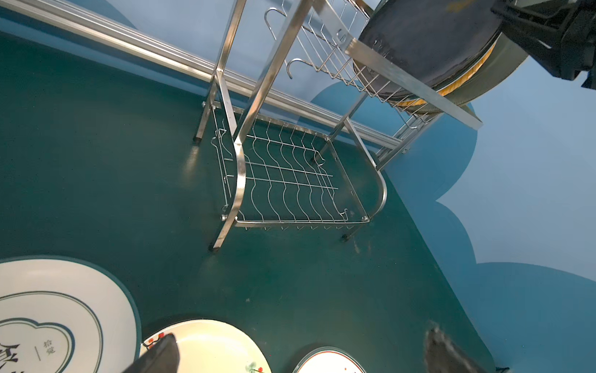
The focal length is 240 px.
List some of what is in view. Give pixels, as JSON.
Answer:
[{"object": "black plate", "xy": [428, 25]}]

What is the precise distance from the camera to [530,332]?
1.917 feet

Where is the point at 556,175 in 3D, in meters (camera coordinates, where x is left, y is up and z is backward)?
(-0.635, 0.025, -0.589)

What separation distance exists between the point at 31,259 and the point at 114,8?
0.39 metres

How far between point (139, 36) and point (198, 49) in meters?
0.11

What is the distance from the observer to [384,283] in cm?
54.6

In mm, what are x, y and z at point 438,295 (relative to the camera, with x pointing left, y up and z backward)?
(-372, -270, -623)

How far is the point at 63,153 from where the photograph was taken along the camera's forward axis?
1.142 feet

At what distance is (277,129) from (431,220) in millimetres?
583

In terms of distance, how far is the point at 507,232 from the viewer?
2.124ft

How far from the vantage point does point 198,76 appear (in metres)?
0.50

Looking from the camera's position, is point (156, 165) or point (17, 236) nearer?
point (17, 236)

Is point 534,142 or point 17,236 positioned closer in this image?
point 17,236

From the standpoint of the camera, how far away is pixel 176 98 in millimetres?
533

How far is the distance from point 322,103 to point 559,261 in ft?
2.29

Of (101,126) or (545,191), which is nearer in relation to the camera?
(101,126)

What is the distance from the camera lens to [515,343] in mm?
602

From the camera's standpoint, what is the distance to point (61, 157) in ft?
1.13
